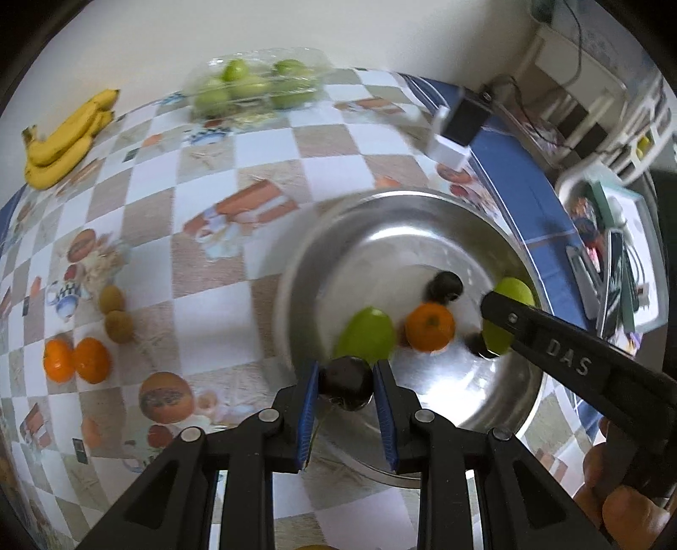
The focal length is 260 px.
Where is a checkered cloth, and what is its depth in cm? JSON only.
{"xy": [211, 178], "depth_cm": 21.5}
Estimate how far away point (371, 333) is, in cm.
16.5
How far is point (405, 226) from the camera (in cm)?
22.2
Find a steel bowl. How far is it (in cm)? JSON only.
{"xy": [321, 236], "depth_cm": 18.1}
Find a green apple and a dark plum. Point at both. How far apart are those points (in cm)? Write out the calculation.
Green apple: pixel (365, 336), depth ~ 16.3 cm
Dark plum: pixel (346, 387), depth ~ 11.8 cm
Gap in the image plane ~ 2.2 cm
Depth gap = 16.3 - 11.8 = 4.5 cm
Total distance = sqrt(gap in the image plane**2 + depth gap**2) = sqrt(2.2**2 + 4.5**2) = 5.0 cm
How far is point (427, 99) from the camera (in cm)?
33.0
